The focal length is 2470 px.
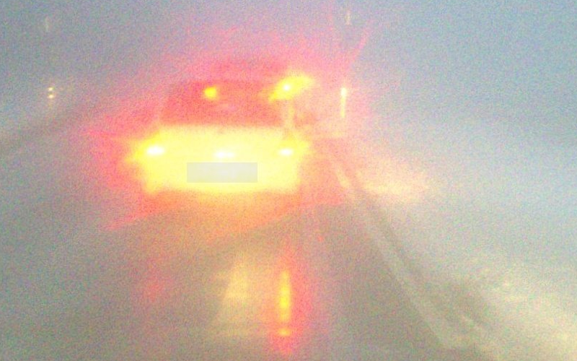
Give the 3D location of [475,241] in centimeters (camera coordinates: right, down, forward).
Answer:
(164, 53, 2173)

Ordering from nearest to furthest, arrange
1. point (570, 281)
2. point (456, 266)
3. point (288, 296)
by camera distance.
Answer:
point (570, 281) → point (456, 266) → point (288, 296)

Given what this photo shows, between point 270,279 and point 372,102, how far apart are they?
106 ft

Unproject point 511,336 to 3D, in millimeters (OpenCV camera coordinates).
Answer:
(1266, 879, 14094)

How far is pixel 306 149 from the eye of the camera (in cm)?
2382

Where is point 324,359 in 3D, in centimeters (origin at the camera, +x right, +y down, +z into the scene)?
(19, 93, 1291)

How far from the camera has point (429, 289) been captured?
1697cm

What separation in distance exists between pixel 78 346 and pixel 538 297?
4092 mm

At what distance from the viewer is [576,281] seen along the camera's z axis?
16557 mm

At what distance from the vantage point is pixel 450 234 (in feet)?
74.5

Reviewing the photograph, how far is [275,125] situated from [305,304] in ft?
5.68

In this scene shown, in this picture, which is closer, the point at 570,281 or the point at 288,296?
the point at 570,281

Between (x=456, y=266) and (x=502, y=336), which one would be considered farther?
(x=456, y=266)

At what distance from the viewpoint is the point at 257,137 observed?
23.7 metres

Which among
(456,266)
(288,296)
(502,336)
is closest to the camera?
(502,336)

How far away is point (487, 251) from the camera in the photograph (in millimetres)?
20318

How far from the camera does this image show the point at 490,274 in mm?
18135

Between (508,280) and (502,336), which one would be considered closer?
(502,336)

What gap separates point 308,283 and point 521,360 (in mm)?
10798

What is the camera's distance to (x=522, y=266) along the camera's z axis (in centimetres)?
1808

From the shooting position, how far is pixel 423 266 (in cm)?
1915

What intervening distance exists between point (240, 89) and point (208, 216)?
1.31m

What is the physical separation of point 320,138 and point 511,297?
7642 millimetres
